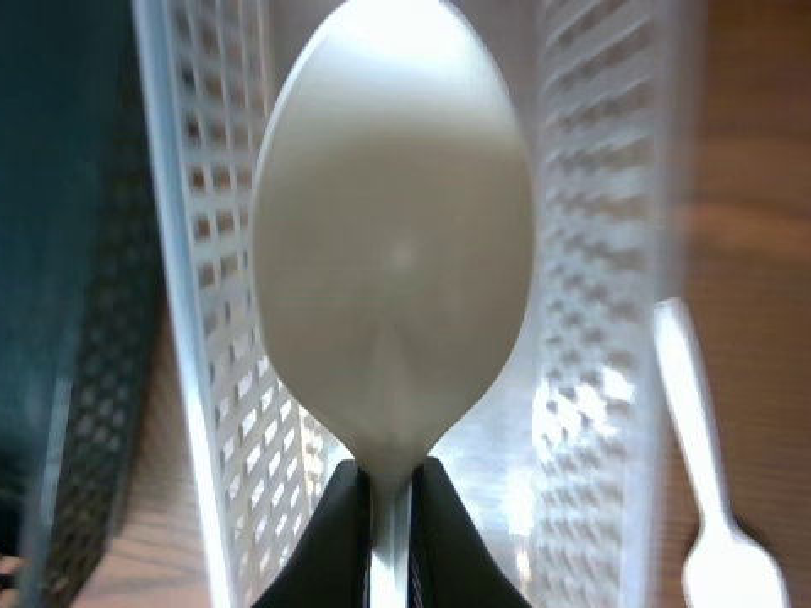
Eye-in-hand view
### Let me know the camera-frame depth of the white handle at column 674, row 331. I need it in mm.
227 millimetres.

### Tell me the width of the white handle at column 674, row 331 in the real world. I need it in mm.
17 millimetres.

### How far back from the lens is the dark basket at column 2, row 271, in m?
0.243 metres.

